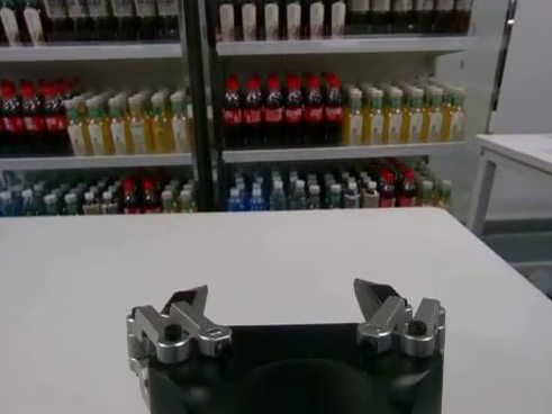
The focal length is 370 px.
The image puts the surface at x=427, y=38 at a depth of 4.1 ft.
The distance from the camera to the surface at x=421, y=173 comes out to 4.8 ft.
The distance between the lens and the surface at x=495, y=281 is 1.5 ft.
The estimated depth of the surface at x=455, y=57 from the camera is 4.7 ft.
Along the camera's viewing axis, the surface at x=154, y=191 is 4.5 ft out.
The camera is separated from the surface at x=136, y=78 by 5.0 ft.
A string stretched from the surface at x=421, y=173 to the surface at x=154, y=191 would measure 3.4 ft.
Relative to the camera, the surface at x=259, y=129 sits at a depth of 4.4 ft.
